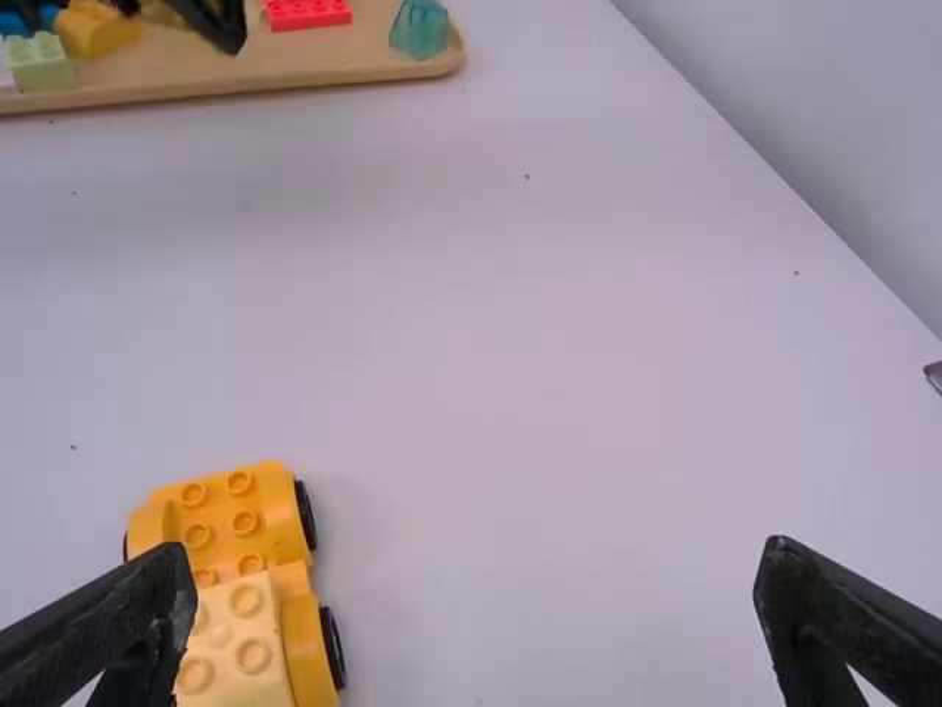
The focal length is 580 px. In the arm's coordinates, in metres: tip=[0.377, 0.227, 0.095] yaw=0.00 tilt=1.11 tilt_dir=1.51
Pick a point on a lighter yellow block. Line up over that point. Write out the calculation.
Lighter yellow block: pixel (240, 634)
Going straight down, the gripper lands at: (436, 691)
Offset right in the picture ≈ -0.060 m
Offset up in the picture ≈ 0.009 m
Picture right, in the arm's axes = (cos(yaw), sin(yaw)) = (cos(0.00), sin(0.00)) = (1.000, 0.000)
Picture up, in the arm's axes = (-sin(yaw), cos(yaw)) = (0.000, 1.000)
Move = offset right · picture right + offset up · picture up = -0.060 · (1.000, 0.000) + 0.009 · (0.000, 1.000) = (-0.060, 0.009) m
New position = tip + move = (0.377, 0.227) + (-0.060, 0.009) = (0.317, 0.236) m
Distance to move = √((-0.060)² + 0.009²) = 0.061 m
Lined up before the move (within 0.02 m)? 0.061 ≥ 0.02, so no
